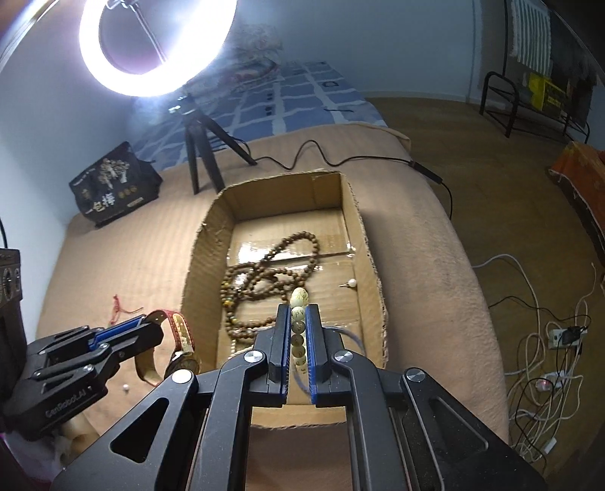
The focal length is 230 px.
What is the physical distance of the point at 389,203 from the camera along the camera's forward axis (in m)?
0.310

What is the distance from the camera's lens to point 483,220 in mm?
626

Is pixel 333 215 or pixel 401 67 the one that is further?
pixel 401 67

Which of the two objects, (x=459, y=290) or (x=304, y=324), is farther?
(x=459, y=290)

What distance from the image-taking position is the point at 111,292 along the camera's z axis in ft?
1.035

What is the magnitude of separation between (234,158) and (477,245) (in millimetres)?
740

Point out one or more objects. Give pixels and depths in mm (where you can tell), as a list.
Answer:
- long brown bead necklace (265,280)
- small pearl stud (352,283): 242 mm
- ring light (151,45)
- pale bead bracelet (299,302)
- box (206,230): 264 mm

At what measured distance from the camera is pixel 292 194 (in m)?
0.298

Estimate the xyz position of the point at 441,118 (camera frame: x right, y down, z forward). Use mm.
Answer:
(886, -822, 1060)

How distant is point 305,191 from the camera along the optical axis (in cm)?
29.4

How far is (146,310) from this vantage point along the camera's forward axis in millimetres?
282

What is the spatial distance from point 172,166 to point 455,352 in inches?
27.60

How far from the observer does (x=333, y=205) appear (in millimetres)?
306

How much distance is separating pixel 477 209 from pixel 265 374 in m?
0.908

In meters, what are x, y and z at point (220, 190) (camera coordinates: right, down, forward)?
(-0.121, -0.095, 0.344)

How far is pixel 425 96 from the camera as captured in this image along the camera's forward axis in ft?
4.103

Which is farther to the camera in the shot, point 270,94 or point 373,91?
point 373,91

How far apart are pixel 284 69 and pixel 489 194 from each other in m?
1.202
